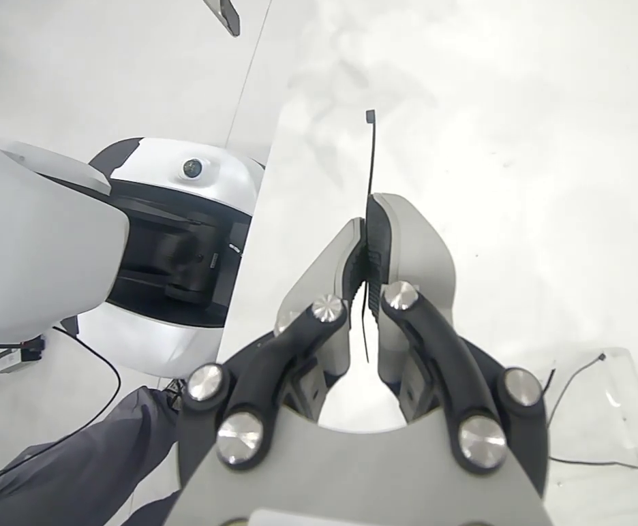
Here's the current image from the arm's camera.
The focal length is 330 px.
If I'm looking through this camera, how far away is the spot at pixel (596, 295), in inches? 8.4in
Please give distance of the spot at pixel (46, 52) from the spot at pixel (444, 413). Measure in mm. 2745mm
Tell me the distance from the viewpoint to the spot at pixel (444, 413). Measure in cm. 6.8cm
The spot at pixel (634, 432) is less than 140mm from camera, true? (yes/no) No
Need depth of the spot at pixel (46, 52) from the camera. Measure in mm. 1849mm
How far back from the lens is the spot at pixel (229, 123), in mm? 1283mm
